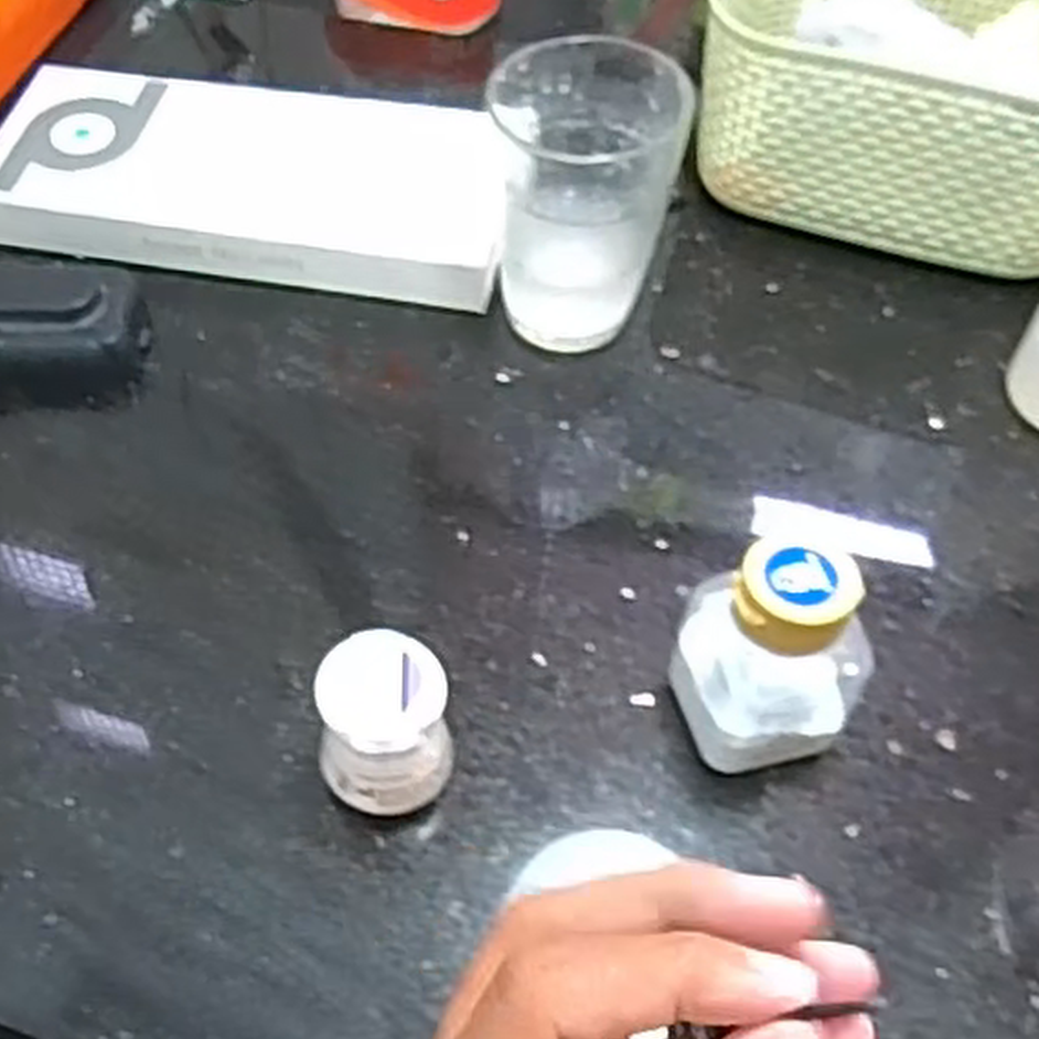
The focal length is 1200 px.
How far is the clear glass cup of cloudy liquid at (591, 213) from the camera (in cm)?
43.9
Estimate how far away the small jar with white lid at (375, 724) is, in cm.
34.2
